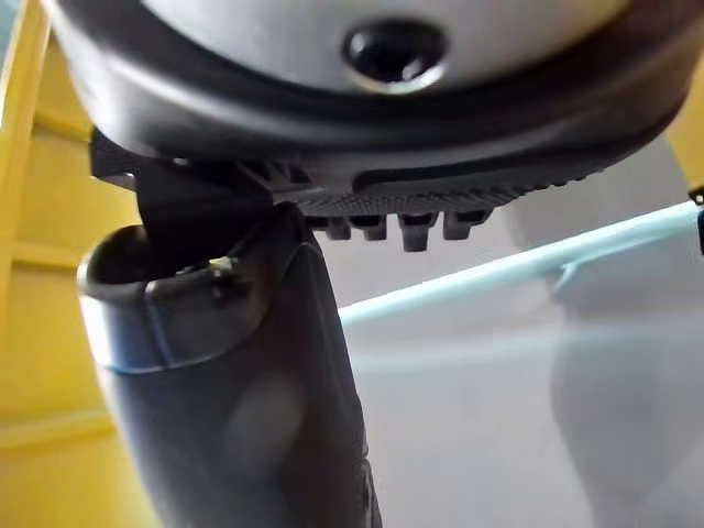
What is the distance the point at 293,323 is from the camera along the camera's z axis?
6.6 cm

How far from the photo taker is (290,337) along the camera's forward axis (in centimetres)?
6.5

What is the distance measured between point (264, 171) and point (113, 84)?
0.028 metres

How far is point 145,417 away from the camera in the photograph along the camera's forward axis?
0.200 ft

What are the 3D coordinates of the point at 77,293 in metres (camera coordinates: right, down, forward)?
(-0.170, 0.015, 0.201)

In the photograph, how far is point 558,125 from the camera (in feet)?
0.192

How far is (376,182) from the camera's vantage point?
71 millimetres

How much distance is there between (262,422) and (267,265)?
0.030 metres

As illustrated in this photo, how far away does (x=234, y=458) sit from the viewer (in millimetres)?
63

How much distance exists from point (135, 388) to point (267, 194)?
4.3cm

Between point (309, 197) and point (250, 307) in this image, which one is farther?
point (309, 197)

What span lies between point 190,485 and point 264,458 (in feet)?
0.050

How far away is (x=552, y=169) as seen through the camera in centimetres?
6.8

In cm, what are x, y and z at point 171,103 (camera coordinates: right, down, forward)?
(-3.1, -2.7, 5.5)

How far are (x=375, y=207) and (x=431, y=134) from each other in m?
0.030

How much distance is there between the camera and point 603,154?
0.066 m

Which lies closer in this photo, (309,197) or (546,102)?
(546,102)

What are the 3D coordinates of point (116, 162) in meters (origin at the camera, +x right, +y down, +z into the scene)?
(-0.050, -0.022, 0.068)

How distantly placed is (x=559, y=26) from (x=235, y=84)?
5.1 cm

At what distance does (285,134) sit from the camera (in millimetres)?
58
